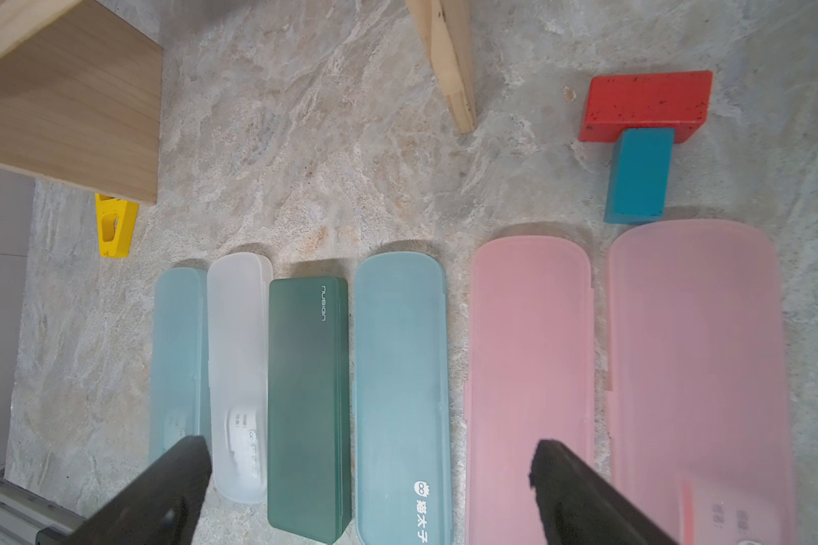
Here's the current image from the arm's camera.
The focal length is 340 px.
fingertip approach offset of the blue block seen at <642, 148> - 0.148 m
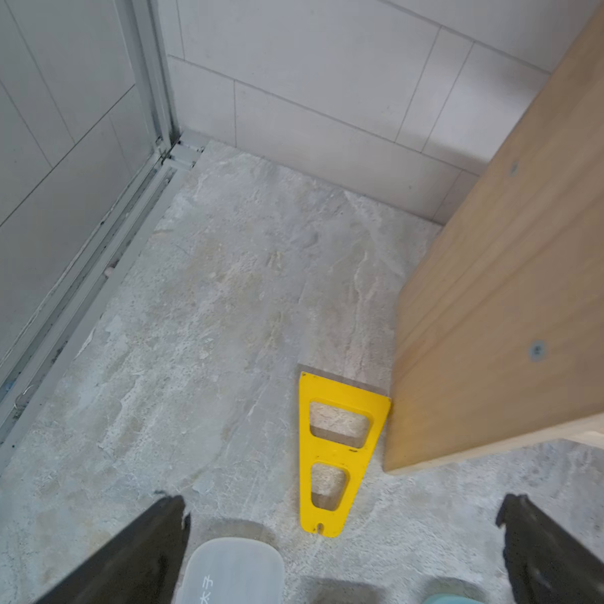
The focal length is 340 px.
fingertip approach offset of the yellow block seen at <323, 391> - 0.202 m
